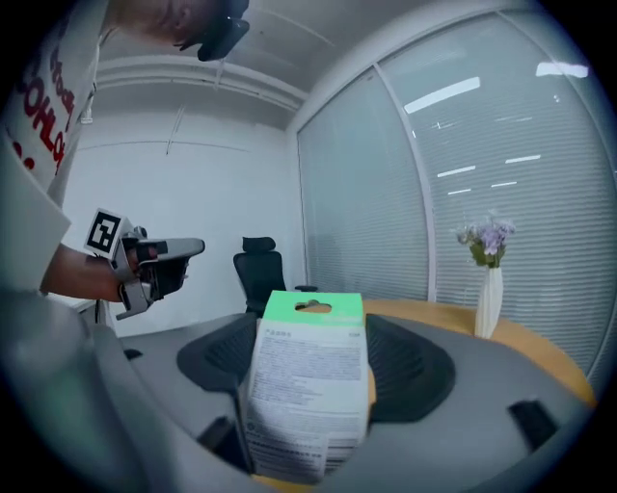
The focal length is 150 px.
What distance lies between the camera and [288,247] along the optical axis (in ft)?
5.252

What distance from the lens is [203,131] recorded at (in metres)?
1.083

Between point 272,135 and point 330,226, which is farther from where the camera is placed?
point 272,135

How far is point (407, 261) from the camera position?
0.685 meters

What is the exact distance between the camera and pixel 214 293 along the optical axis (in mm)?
1147

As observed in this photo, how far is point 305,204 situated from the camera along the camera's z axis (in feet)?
4.561

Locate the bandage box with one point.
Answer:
(311, 385)

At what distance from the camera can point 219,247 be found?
119.9cm

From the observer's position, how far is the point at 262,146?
4.785 feet

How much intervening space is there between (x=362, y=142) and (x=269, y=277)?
1334 mm

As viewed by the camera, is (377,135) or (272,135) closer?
(377,135)

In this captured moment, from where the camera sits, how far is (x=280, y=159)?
5.177 feet

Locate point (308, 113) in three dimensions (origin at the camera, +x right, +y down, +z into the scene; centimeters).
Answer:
(-0.5, -138.2, 123.0)

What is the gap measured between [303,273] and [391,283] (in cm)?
86.6

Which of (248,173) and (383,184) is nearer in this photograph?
(383,184)

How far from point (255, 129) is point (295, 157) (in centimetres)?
63.1

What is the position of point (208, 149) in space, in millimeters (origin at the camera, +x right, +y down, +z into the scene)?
(-989, -939, 1130)

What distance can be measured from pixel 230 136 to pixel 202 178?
589 mm
